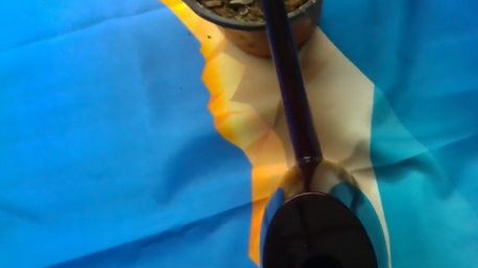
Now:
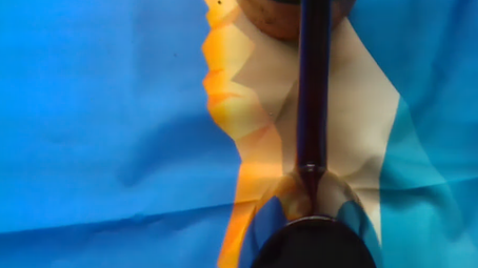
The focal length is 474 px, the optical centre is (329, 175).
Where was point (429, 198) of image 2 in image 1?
[416, 166]
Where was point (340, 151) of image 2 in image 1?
[332, 141]
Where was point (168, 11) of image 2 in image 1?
[168, 52]
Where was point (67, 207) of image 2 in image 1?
[117, 231]
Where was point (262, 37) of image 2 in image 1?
[250, 58]
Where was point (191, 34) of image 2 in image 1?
[190, 68]
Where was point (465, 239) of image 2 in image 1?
[456, 196]
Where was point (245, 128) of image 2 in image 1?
[250, 138]
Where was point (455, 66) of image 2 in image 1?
[419, 49]
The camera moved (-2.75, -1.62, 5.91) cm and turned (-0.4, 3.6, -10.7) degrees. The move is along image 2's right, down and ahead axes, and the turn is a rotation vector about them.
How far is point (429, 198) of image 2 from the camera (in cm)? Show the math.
Match in image 1: (416, 166)
Lens distortion: small
Corrected for the turn = (416, 166) rotated by (0.4, -3.6, 10.7) degrees = (386, 176)
Parallax in x = 386 - 429 = -43 px
Pixels from centre = 386 - 329 = 57 px
Depth = (focal length * move right - pixels from centre * move ahead) / parallax = (474 * (-2.75) - 57 * 5.91) / (-43) = (-1303.5 - 336.87) / (-43) = -1640.37 / (-43) = 38.1 cm
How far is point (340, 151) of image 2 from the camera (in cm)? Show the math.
Match in image 1: (332, 141)
Lens distortion: small
Corrected for the turn = (332, 141) rotated by (0.4, -3.6, 10.7) degrees = (309, 136)
Parallax in x = 309 - 340 = -31 px
Pixels from centre = 309 - 329 = -20 px
Depth = (focal length * move right - pixels from centre * move ahead) / parallax = (474 * (-2.75) - (-20) * 5.91) / (-31) = (-1303.5 - (-118.2)) / (-31) = -1185.3 / (-31) = 38.2 cm
